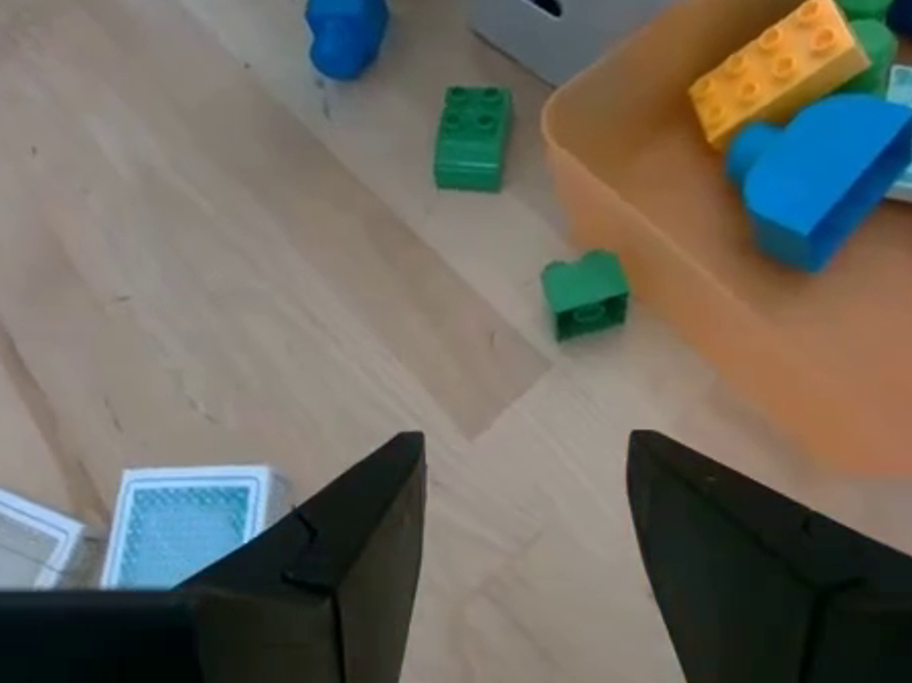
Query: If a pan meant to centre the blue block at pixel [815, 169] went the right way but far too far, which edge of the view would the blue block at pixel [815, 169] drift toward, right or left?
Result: left
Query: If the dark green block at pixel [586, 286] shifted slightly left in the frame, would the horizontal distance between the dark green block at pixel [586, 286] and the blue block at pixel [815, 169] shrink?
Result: no
